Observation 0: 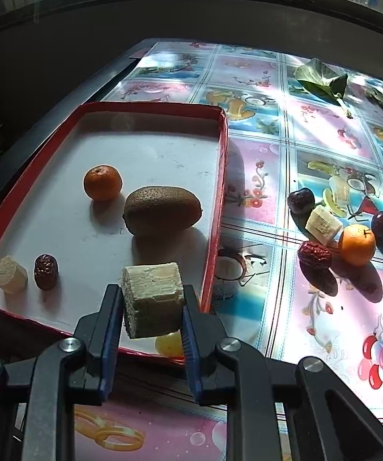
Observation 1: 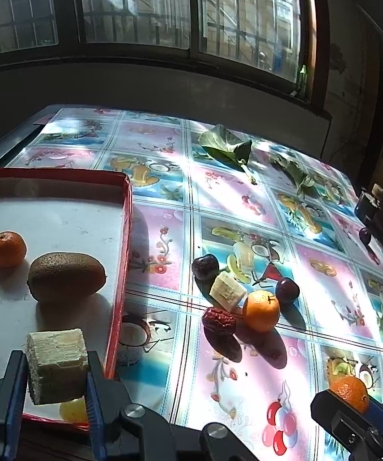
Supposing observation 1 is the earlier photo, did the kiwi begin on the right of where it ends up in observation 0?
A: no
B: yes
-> A
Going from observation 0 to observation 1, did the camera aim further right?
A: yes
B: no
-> A
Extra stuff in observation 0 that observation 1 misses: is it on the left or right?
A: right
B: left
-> B
